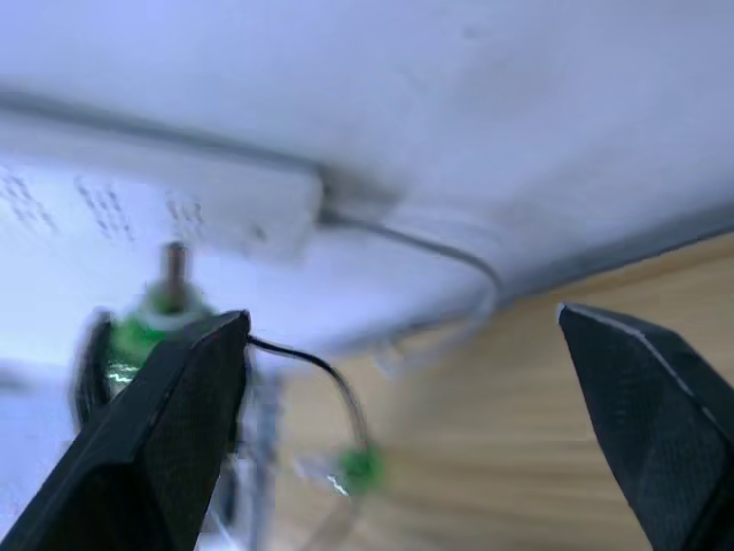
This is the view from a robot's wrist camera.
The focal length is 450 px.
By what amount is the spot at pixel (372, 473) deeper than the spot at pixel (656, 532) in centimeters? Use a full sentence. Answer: Compared with the spot at pixel (656, 532), the spot at pixel (372, 473) is farther from the lens by 38.3 cm.
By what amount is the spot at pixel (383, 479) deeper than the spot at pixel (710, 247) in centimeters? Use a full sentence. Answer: Compared with the spot at pixel (710, 247), the spot at pixel (383, 479) is farther from the lens by 20.0 cm.
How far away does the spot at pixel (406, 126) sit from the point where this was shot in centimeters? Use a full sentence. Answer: Along the camera's viewing axis, the spot at pixel (406, 126) is 20.2 cm out.
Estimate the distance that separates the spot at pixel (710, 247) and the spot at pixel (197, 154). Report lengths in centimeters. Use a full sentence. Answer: The actual distance between the spot at pixel (710, 247) and the spot at pixel (197, 154) is close to 27.0 cm.
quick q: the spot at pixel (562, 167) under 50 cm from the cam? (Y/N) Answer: Y.
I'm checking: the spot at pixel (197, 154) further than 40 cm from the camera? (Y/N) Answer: N.
